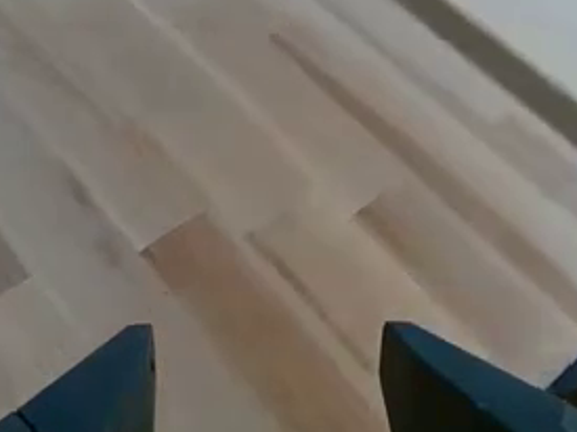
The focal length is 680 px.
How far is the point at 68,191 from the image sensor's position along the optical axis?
1.016ft

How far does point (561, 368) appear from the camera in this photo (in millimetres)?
305

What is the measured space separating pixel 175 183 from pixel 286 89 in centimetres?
8.4

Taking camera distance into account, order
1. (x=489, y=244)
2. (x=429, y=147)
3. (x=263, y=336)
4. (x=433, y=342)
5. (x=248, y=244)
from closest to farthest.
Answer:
(x=433, y=342)
(x=263, y=336)
(x=248, y=244)
(x=489, y=244)
(x=429, y=147)

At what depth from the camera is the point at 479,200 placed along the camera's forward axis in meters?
0.344

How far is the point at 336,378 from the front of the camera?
11.21 inches

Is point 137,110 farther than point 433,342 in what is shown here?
Yes

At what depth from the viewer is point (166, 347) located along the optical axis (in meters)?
0.279

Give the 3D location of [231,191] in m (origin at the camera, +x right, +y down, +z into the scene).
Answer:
(-0.028, -0.011, 0.324)

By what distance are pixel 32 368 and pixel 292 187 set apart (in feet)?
0.475

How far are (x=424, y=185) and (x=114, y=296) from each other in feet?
0.524

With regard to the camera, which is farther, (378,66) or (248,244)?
(378,66)

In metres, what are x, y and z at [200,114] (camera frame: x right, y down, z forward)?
(-0.045, -0.052, 0.345)

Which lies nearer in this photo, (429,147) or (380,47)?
(429,147)

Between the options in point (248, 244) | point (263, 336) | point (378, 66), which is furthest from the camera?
point (378, 66)

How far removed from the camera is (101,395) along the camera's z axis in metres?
0.077

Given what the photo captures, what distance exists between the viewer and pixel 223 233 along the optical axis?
1.020 ft

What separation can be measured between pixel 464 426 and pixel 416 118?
0.976 ft

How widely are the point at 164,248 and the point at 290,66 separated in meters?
0.130

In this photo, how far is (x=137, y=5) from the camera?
0.378 m

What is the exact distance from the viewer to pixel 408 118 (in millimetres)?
364

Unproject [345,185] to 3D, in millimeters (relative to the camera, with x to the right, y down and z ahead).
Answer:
(26, -15, 335)

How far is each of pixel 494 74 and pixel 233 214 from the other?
153 mm
